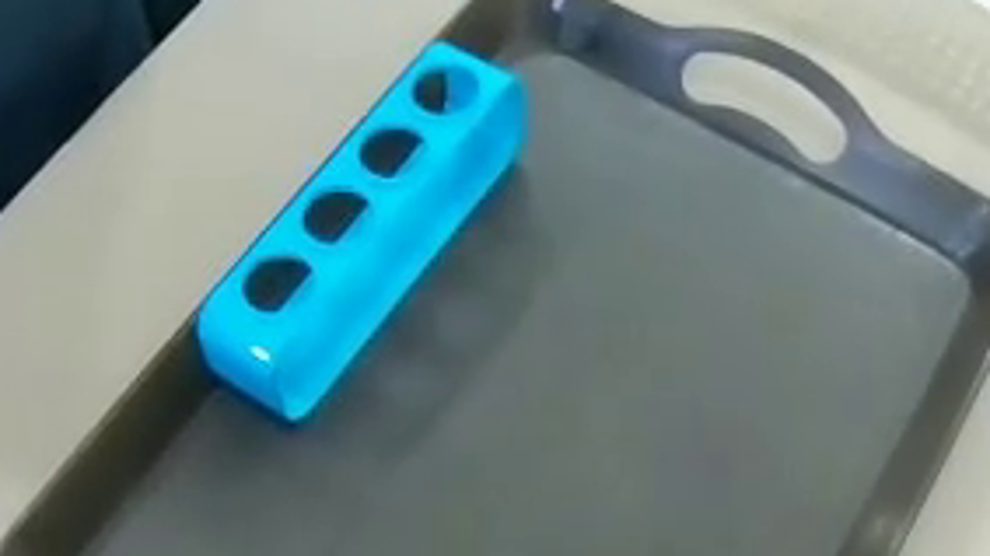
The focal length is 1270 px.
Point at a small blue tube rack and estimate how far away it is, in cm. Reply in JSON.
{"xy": [362, 222], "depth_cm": 49.6}
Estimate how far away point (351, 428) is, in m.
0.52
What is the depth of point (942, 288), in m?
0.52
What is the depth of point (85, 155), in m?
0.60
